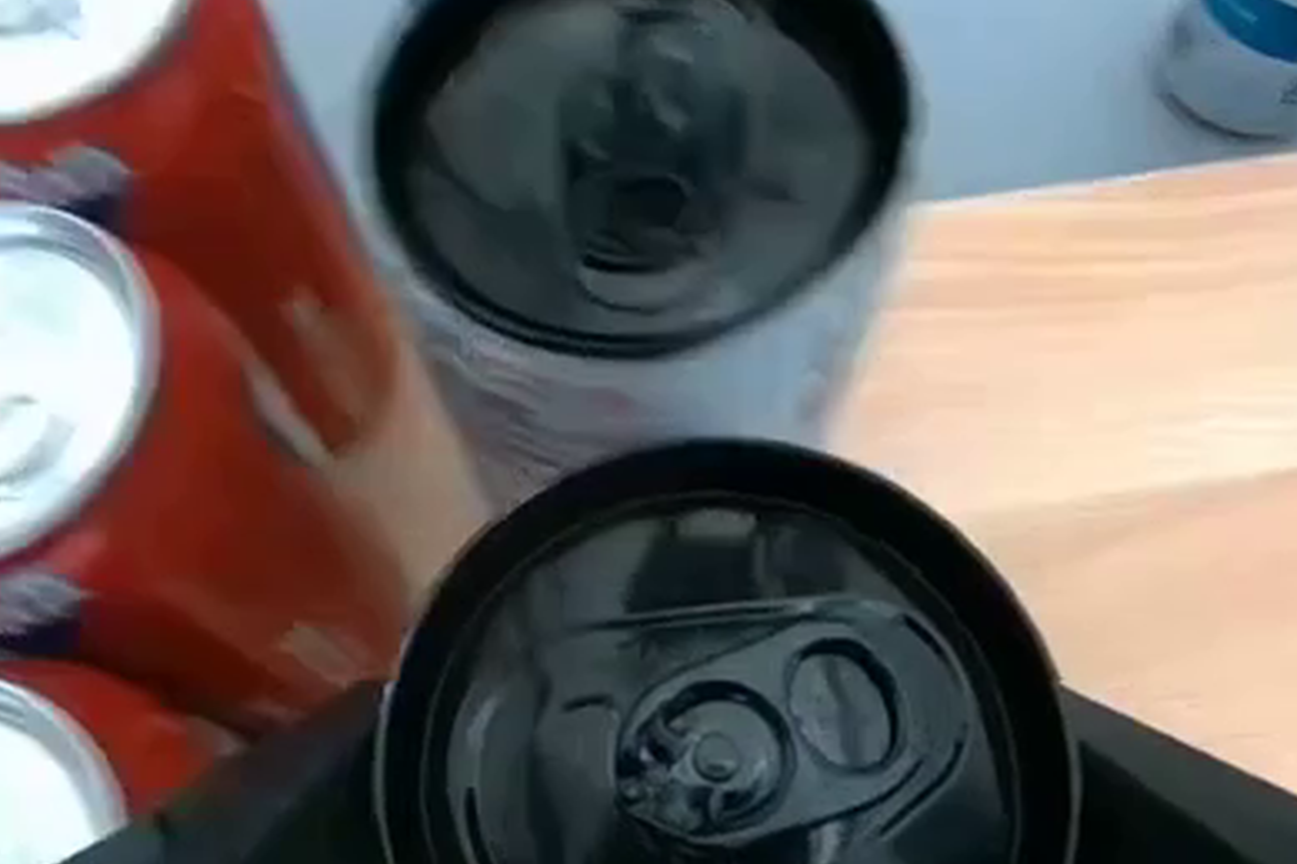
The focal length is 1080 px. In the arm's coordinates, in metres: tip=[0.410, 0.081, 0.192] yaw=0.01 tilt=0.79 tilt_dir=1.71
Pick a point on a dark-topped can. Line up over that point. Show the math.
Dark-topped can: at (721, 765)
Spot straight below the gripper: (667, 723)
Gap right in the picture ~ 0.005 m
Gap up in the picture ~ -0.009 m
Picture right, in the arm's axes = (cos(yaw), sin(yaw)) = (cos(0.01), sin(0.01)) = (1.000, 0.010)
Picture up, in the arm's axes = (-sin(yaw), cos(yaw)) = (-0.010, 1.000)
Move = gap right * picture right + gap up * picture up = 0.005 * (1.000, 0.010) + (-0.009) * (-0.010, 1.000) = (0.005, -0.009) m
Goal = tip + move = (0.410, 0.081) + (0.005, -0.009) = (0.415, 0.072) m
Distance to move = sqrt(0.005**2 + (-0.009)**2) = 0.010 m
Already lined up (within 0.02 m)? 0.010 < 0.02, so yes
